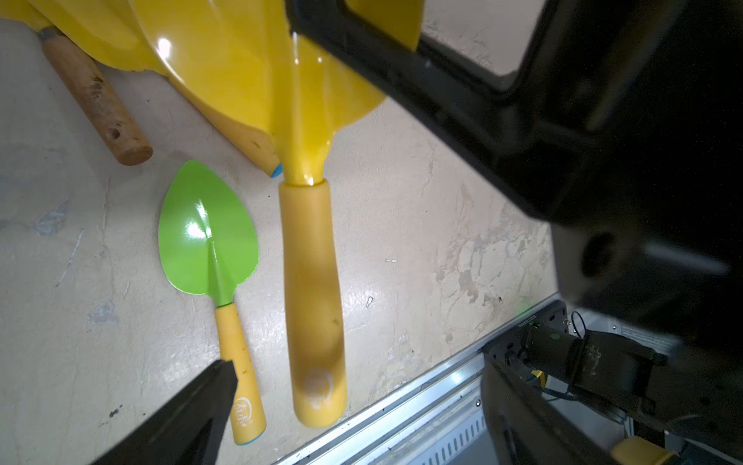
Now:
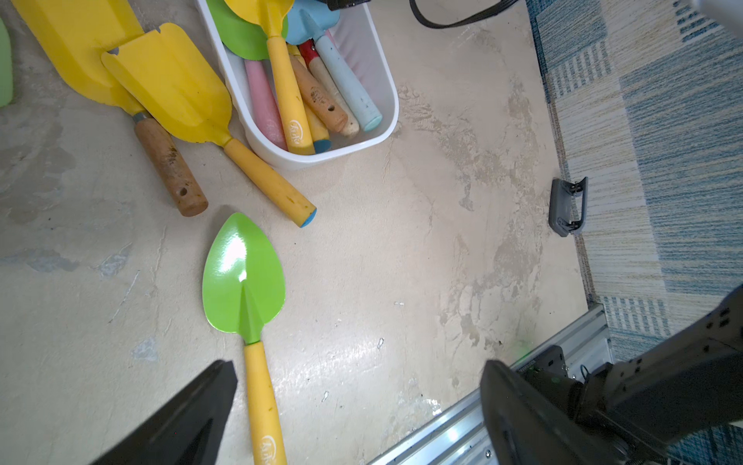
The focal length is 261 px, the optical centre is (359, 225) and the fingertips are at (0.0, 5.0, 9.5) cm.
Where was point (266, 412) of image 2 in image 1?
[241, 374]
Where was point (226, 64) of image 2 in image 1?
out of view
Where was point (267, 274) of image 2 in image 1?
[236, 232]
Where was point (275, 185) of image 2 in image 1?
[236, 127]
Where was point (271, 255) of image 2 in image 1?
[240, 210]
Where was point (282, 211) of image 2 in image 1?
[249, 158]
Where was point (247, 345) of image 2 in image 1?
[219, 307]
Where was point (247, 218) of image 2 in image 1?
[206, 167]
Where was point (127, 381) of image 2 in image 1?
[87, 345]
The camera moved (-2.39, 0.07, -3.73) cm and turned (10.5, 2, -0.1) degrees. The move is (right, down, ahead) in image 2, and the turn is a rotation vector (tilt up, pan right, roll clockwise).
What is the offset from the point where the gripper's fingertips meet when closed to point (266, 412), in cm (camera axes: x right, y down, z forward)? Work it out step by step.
In image 1: (241, 374)
Lens distortion: small
Corrected for the turn = (241, 374) rotated by (-10.5, -2, 0.1) degrees = (212, 449)
Disparity in x = 212 - 266 = -54 px
Pixels from centre = 212 - 359 = -147 px
Depth = (focal length · move right - pixels from centre · move ahead) / disparity = (261 · (-2.39) - (-147) · (-3.73)) / (-54) = (-623.79 - 548.31) / (-54) = -1172.1 / (-54) = 21.7 cm
Right of the camera ≈ -7.7 cm
Down from the camera ≈ 14.6 cm
Offset = (right, down, depth) - fingertips = (-7.7, 14.6, 21.7) - (0.0, 5.0, 9.5) = (-7.7, 9.6, 12.2) cm
Between the fingers? no
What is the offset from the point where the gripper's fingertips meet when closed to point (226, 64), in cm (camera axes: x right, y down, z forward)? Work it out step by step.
In image 1: out of view, so can't triangulate
Estimated depth ≈ 19.9 cm
Right of the camera ≈ -10.2 cm
Down from the camera ≈ -11.6 cm
Offset = (right, down, depth) - fingertips = (-10.2, -11.6, 19.9) - (0.0, 5.0, 9.5) = (-10.2, -16.6, 10.4) cm
Between the fingers? no
